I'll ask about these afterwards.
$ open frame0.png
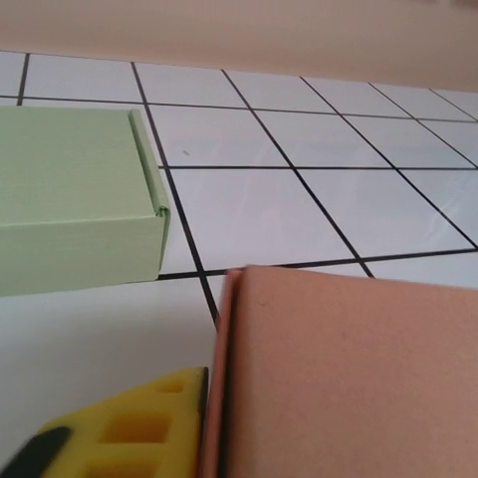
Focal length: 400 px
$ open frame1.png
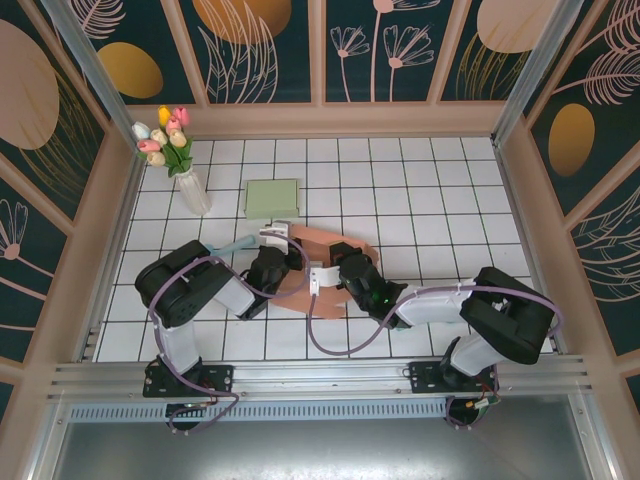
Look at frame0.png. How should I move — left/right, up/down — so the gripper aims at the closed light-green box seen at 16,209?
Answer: Move the gripper 8.2 cm to the left and 1.3 cm up.
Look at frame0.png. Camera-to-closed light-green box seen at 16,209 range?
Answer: 16.0 cm, roughly.
